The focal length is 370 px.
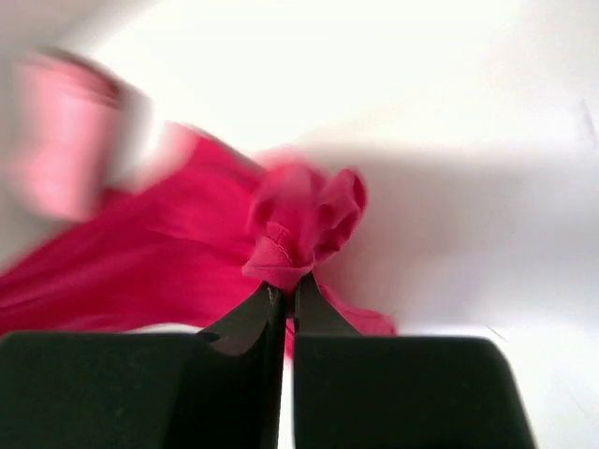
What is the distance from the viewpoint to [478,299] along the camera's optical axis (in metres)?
0.342

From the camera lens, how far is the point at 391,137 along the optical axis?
0.389 meters

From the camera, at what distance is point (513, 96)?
326mm

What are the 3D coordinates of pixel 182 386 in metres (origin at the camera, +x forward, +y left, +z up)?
(0.033, 0.011, -0.015)

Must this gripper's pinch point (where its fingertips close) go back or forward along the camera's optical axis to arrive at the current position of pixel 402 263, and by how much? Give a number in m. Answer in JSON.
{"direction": "forward", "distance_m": 0.233}

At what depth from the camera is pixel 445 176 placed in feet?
1.176

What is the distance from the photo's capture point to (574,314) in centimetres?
30.1

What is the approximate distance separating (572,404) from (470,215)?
17.7 centimetres

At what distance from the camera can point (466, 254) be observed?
348 mm

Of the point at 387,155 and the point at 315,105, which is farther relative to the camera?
the point at 315,105

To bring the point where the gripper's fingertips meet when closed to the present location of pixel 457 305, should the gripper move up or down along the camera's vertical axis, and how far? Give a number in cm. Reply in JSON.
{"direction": "down", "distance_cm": 6.2}

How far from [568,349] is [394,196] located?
0.202 m

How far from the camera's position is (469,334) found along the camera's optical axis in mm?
350

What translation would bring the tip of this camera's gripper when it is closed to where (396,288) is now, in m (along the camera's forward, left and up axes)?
(0.237, -0.099, -0.051)

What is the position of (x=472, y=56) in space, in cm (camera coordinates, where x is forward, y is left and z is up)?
(34.4, -15.5, 15.6)

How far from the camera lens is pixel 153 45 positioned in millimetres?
629

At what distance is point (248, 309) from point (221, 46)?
53.1cm

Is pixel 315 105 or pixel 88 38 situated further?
pixel 88 38

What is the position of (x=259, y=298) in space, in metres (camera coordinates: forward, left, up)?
(0.106, 0.014, -0.022)

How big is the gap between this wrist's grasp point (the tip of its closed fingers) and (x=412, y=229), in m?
0.255

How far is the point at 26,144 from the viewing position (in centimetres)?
70.9

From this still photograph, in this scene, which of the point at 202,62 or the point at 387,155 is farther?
the point at 202,62

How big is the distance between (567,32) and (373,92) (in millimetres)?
175

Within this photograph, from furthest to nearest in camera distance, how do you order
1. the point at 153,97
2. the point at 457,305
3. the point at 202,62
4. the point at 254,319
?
the point at 153,97 → the point at 202,62 → the point at 457,305 → the point at 254,319

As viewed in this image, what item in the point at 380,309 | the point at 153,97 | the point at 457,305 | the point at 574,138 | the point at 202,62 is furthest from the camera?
the point at 153,97

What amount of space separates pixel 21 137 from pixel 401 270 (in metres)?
0.758

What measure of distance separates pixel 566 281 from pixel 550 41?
8.02 inches
